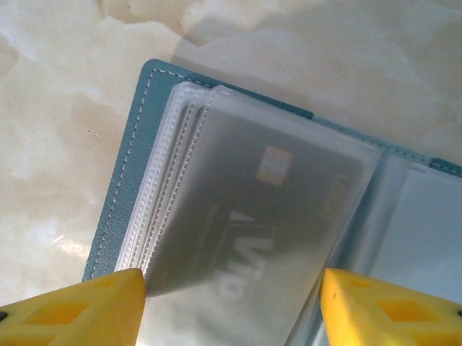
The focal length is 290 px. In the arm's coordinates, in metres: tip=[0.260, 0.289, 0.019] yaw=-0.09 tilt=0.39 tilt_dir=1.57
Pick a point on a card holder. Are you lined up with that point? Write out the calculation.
Card holder: at (128, 194)
Where the gripper would land: (233, 283)
Gap right in the picture ≈ -0.036 m
Gap up in the picture ≈ 0.029 m
Picture right, in the arm's axes = (cos(yaw), sin(yaw)) = (cos(-0.09), sin(-0.09)) = (0.996, -0.090)
Picture up, in the arm's axes = (-sin(yaw), cos(yaw)) = (0.090, 0.996)
Move = gap right × picture right + gap up × picture up = -0.036 × (0.996, -0.090) + 0.029 × (0.090, 0.996) = (-0.033, 0.032) m
Goal = tip + move = (0.260, 0.289) + (-0.033, 0.032) = (0.227, 0.321) m
Length of the move = √((-0.033)² + 0.032²) = 0.046 m
Lined up (within 0.02 m)? 0.046 ≥ 0.02, so no
